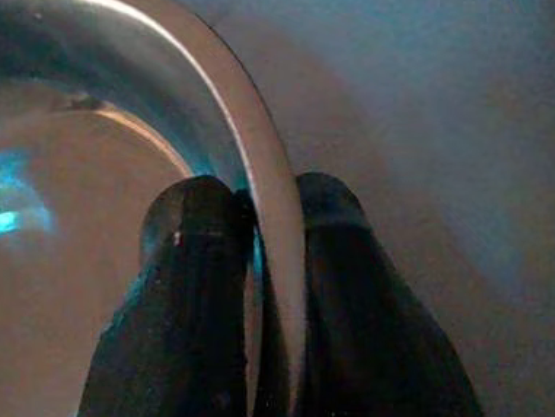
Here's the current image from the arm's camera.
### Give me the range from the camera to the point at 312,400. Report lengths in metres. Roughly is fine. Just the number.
0.07

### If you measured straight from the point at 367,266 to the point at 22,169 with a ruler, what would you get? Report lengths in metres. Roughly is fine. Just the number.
0.11

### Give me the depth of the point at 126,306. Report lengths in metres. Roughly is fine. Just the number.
0.07

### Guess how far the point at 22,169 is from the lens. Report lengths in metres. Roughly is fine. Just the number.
0.14

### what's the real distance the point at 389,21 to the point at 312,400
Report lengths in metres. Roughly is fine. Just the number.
0.09

